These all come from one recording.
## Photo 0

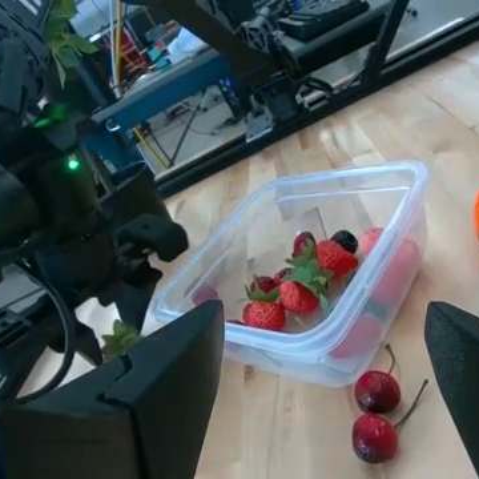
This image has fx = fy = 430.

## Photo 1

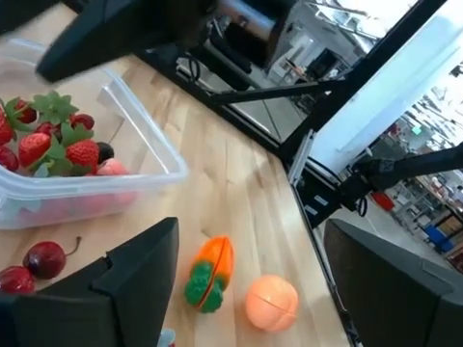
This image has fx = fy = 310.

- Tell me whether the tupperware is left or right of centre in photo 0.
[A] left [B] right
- B
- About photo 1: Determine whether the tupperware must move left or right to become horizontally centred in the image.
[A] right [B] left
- A
